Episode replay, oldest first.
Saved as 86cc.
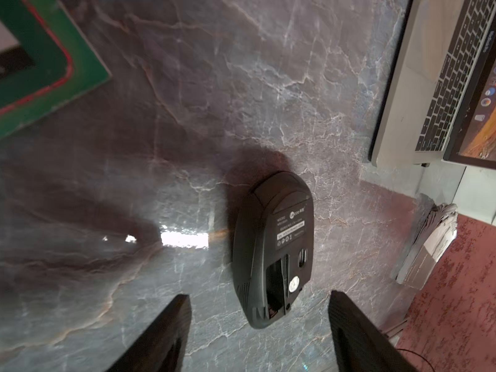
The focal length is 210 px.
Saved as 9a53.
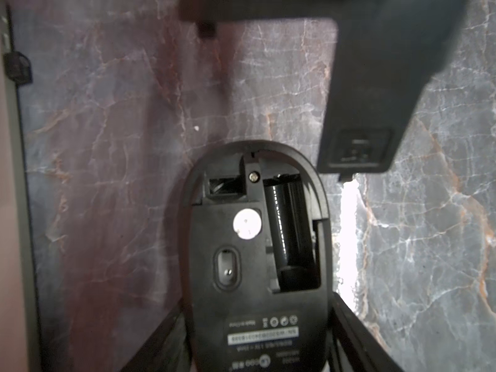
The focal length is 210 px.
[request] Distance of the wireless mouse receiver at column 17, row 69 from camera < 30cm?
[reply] yes
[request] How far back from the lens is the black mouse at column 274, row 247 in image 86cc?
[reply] Close to 11.5cm.
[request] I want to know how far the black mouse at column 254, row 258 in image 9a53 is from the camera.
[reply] Somewhere near 7.5cm.
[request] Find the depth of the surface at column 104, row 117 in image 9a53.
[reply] Looks like 12.0cm.
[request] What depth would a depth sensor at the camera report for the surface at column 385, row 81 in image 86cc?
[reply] I'd say 17.5cm.
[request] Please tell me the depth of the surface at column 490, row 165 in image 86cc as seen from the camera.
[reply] It's 27.6cm away.
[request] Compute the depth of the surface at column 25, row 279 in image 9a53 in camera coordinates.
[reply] About 10.1cm from the camera.
